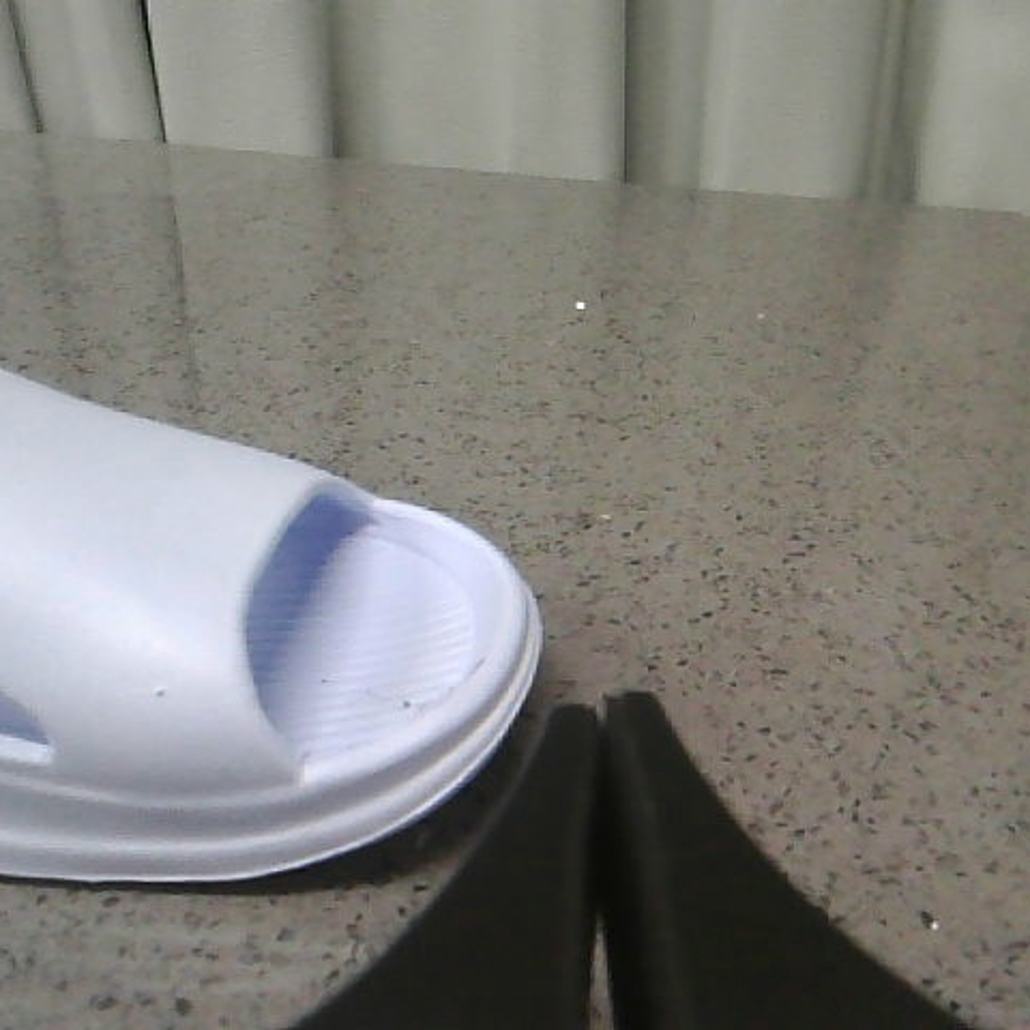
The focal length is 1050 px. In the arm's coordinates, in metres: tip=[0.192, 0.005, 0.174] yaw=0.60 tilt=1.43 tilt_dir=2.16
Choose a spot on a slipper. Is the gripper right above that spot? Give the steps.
Slipper: at (170, 646)
Where the gripper would land: below the image
Gap right in the image ≈ -0.065 m
Gap up in the image ≈ 0.042 m
Image right, in the arm's axes = (cos(yaw), sin(yaw)) = (cos(0.60), sin(0.60)) = (0.825, 0.565)
Image up, in the arm's axes = (-sin(yaw), cos(yaw)) = (-0.565, 0.825)
Move = gap right × image right + gap up × image up = -0.065 × (0.825, 0.565) + 0.042 × (-0.565, 0.825) = (-0.077, -0.002) m
Goal = tip + move = (0.192, 0.005) + (-0.077, -0.002) = (0.115, 0.003) m
Distance to move = √((-0.077)² + (-0.002)²) = 0.077 m
Lined up (within 0.02 m)? 0.077 ≥ 0.02, so no
